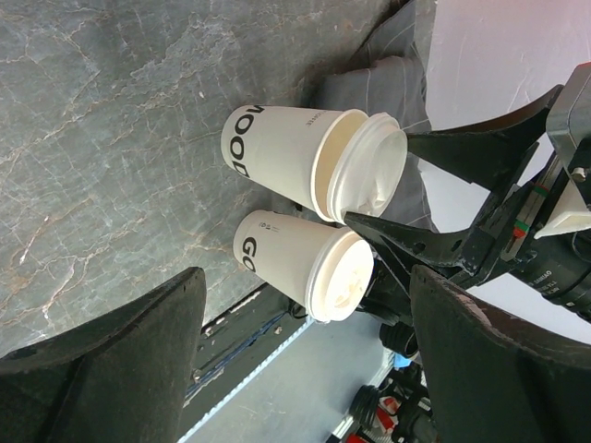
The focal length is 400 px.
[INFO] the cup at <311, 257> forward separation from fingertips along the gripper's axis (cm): 11
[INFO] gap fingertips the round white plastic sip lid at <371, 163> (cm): 16
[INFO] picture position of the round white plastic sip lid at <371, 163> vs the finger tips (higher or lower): higher
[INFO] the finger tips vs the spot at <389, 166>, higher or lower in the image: lower
